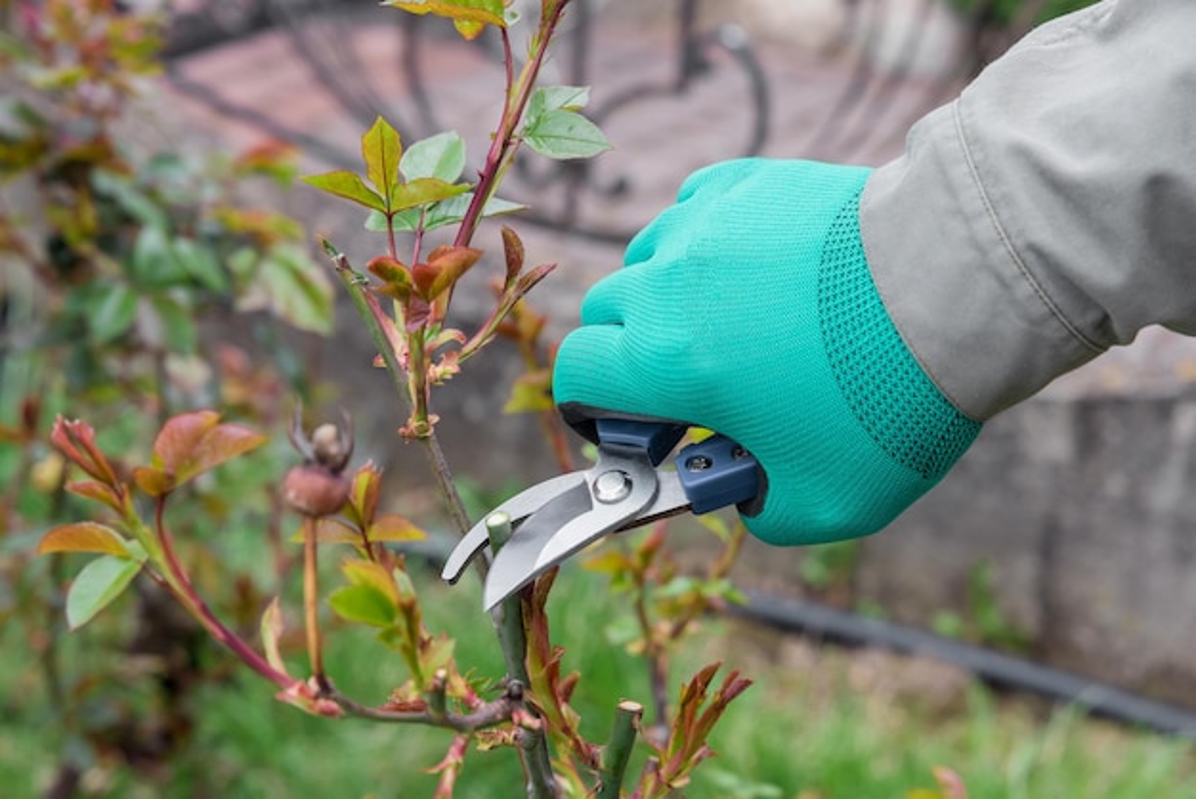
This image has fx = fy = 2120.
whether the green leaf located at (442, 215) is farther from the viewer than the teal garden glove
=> no
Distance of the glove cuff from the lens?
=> 774 millimetres
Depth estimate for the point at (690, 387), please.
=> 764 millimetres
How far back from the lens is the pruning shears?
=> 713 millimetres
